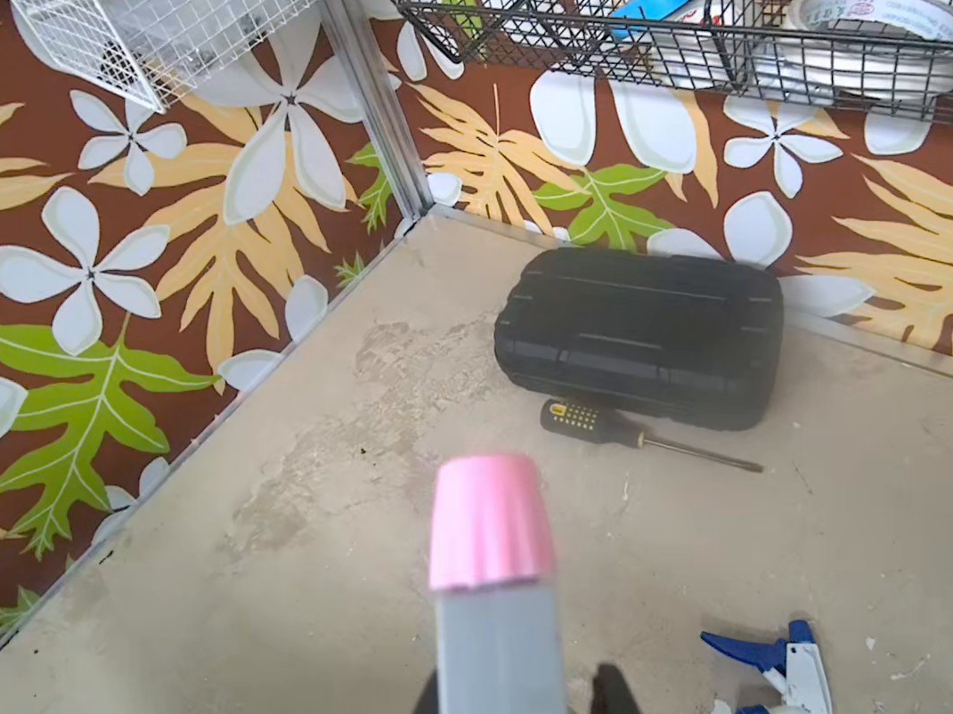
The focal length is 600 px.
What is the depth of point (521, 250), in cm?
73.0
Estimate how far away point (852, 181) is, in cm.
48.8
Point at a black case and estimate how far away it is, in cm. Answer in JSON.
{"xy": [644, 334], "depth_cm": 51.5}
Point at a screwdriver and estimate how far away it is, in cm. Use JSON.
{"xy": [590, 423], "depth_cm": 52.8}
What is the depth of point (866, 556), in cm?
43.6
